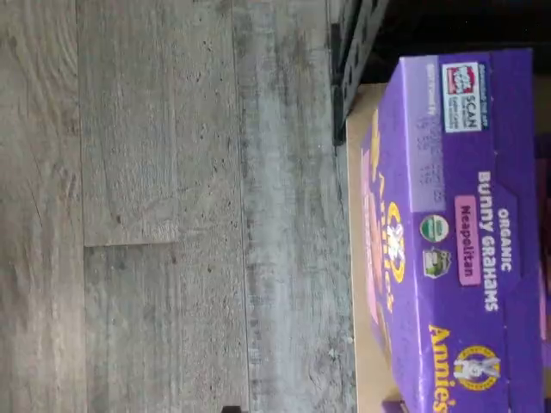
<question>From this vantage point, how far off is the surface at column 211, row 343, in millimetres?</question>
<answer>455 millimetres</answer>
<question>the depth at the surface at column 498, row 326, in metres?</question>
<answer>0.18 metres</answer>
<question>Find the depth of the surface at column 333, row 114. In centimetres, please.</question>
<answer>45 centimetres</answer>
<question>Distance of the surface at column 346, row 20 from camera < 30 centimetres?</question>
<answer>No</answer>
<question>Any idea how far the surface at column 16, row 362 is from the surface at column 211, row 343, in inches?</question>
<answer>7 inches</answer>
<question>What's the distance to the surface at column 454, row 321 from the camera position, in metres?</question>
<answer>0.19 metres</answer>
